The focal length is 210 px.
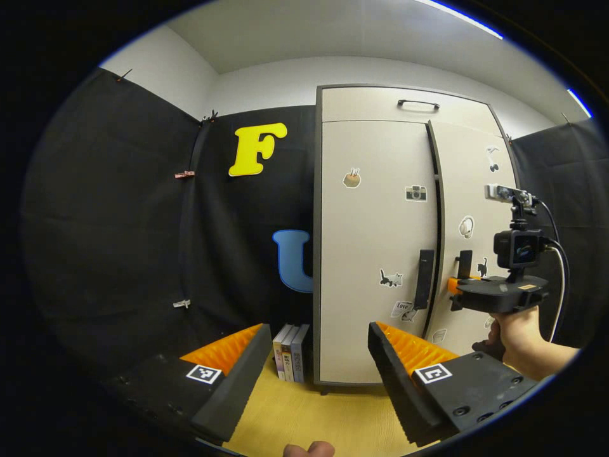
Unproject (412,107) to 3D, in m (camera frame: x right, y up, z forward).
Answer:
(0.275, 0.366, 0.389)

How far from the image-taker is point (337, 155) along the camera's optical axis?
436mm

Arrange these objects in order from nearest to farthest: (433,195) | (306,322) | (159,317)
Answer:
1. (433,195)
2. (159,317)
3. (306,322)

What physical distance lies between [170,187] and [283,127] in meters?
0.65

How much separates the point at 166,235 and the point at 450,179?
106.6cm

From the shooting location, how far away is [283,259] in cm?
91.3

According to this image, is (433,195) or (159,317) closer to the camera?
(433,195)

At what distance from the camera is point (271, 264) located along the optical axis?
92.8 centimetres

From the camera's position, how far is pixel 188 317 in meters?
0.84

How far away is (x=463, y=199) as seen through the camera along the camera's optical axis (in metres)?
0.36

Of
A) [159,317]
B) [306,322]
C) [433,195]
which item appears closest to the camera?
[433,195]

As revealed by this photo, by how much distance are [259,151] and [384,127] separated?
2.259 ft

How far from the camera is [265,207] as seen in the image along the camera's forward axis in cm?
93.4

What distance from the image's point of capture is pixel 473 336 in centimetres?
32.6

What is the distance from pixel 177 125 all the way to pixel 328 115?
2.685 ft

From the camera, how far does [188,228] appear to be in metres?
0.90

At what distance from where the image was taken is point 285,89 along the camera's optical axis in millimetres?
1006

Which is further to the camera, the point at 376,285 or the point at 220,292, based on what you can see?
the point at 220,292

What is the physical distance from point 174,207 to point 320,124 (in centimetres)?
78.8

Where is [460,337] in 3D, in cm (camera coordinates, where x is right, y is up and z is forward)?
(40.5, -33.0, 33.8)

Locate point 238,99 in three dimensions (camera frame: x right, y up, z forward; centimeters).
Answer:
(-45.8, 96.6, 103.6)

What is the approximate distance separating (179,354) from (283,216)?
3.187 feet

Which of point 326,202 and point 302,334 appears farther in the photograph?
point 302,334
